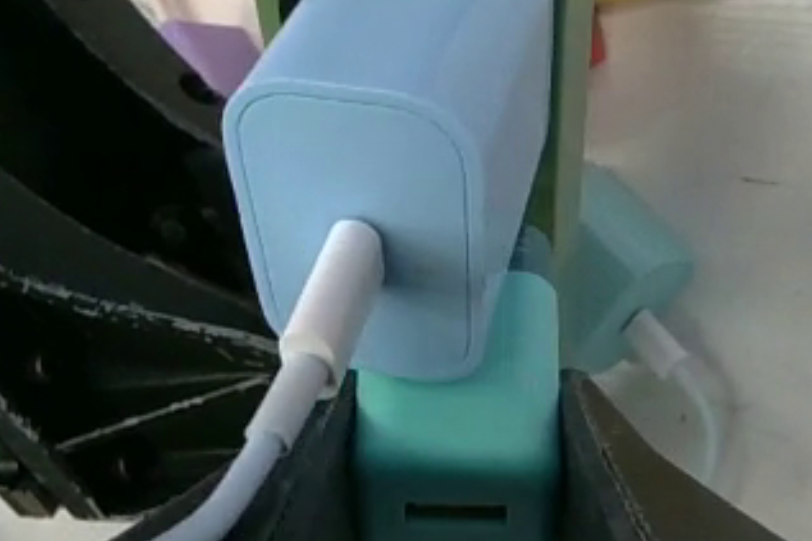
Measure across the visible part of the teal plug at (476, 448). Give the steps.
Real size ≈ 2.4 cm
Edge pixels: (354, 448), (559, 448)
Size in pixels = 559 - 354 = 205 px
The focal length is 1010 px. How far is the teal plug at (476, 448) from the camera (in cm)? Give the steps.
Distance from the camera = focal length · real size / size in pixels = 1010 · 2.4 / 205 = 11.8 cm
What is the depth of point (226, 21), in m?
0.397
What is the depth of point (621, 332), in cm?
26.7
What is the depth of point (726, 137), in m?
0.259
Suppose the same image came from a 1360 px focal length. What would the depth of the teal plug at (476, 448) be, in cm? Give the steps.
Distance from the camera = focal length · real size / size in pixels = 1360 · 2.4 / 205 = 15.9 cm
